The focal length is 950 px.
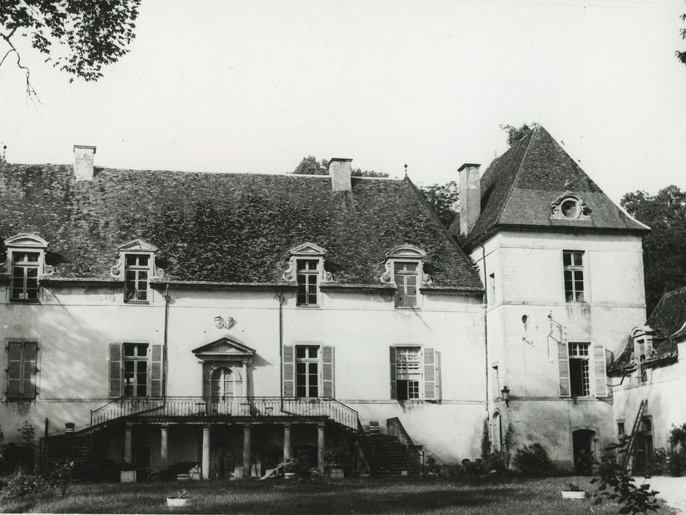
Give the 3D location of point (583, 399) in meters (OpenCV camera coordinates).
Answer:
(7.32, 4.33, 28.79)

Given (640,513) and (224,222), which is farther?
(224,222)

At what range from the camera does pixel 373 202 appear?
32.9 m

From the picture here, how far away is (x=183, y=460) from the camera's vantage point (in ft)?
89.7

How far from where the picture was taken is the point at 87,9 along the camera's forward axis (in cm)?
1556

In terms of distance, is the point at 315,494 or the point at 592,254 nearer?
the point at 315,494

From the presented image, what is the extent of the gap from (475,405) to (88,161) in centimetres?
1497

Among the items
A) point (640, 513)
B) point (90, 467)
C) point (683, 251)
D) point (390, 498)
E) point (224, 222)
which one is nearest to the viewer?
point (640, 513)

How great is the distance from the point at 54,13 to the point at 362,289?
51.4 ft

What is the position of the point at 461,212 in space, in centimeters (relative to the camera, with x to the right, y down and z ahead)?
(412, -155, 3300)

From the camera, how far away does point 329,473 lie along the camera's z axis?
2592cm

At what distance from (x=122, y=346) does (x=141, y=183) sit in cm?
654

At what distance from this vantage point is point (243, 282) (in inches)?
1128

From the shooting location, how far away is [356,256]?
30.4m

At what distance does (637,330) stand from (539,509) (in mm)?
12490

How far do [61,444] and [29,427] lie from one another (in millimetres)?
1509

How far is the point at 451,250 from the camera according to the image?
31.1m

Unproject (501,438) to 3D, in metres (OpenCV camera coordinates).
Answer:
(4.74, 5.41, 28.38)

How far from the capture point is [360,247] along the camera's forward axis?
3084 cm

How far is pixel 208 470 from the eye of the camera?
26455 mm

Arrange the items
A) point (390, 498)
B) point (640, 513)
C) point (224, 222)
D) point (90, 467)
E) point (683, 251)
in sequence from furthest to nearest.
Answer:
point (683, 251) > point (224, 222) > point (90, 467) > point (390, 498) > point (640, 513)

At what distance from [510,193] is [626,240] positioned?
3991 mm

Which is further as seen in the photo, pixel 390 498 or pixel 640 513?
pixel 390 498
